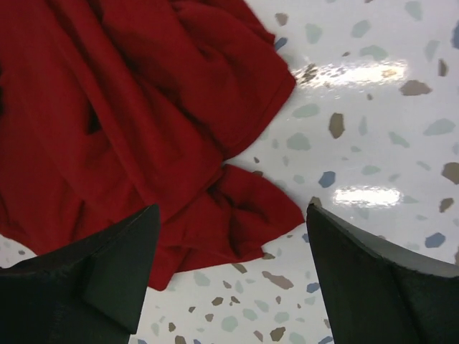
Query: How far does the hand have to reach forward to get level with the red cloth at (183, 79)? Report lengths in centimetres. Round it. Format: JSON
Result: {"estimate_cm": 12}
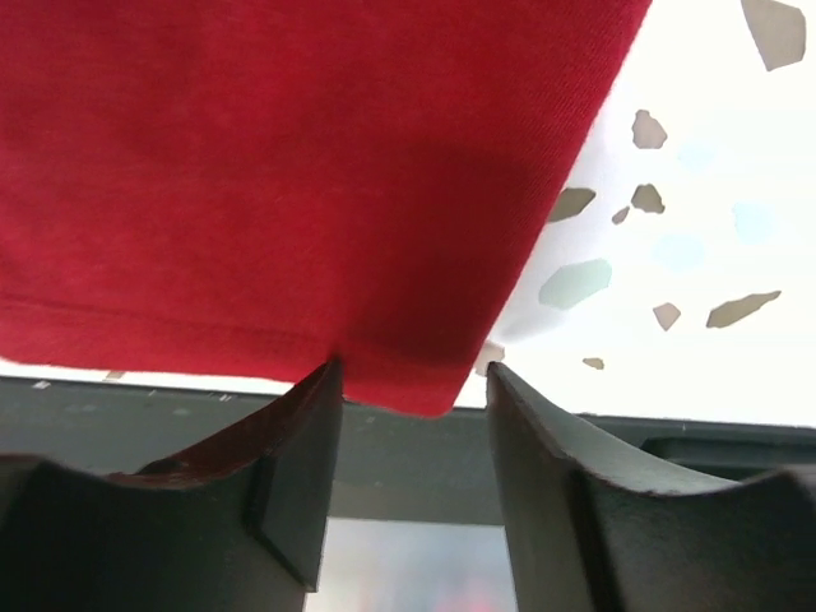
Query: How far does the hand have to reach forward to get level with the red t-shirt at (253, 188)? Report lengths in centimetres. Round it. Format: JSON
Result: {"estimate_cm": 1}
